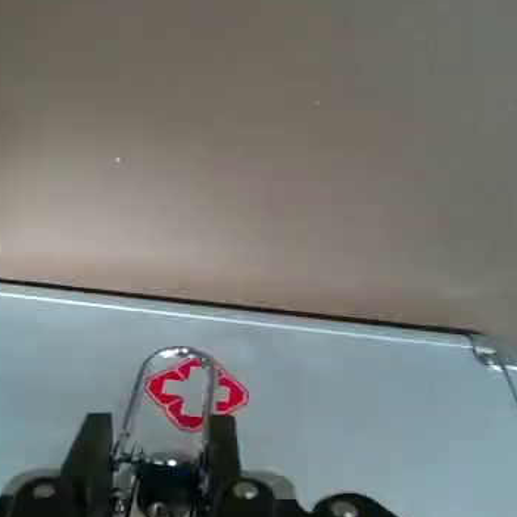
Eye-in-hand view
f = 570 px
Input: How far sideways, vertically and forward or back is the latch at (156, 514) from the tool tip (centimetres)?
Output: 0.0 to the left, 1.0 down, 1.7 back
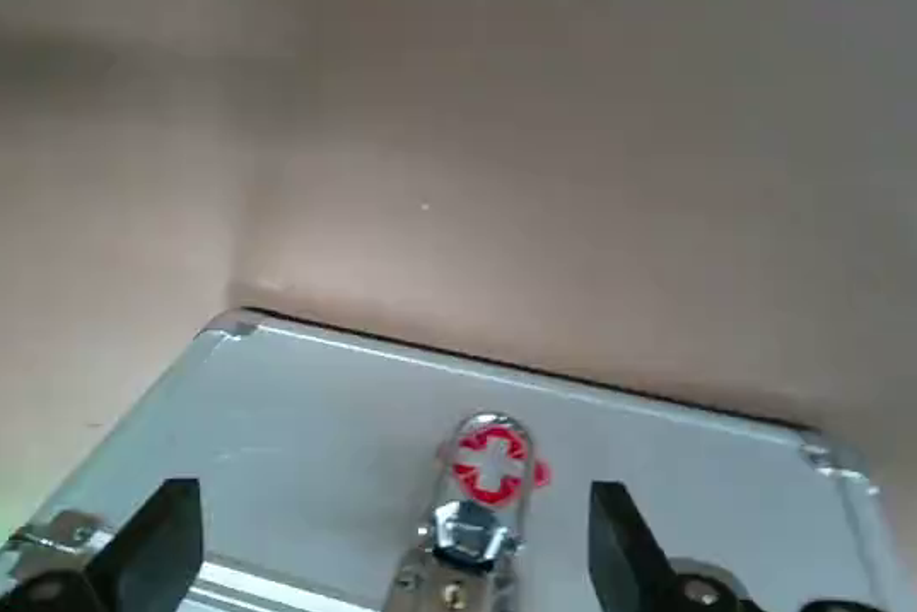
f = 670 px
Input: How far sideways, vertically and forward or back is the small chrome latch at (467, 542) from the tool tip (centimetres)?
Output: 1.6 to the right, 2.2 down, 1.5 forward
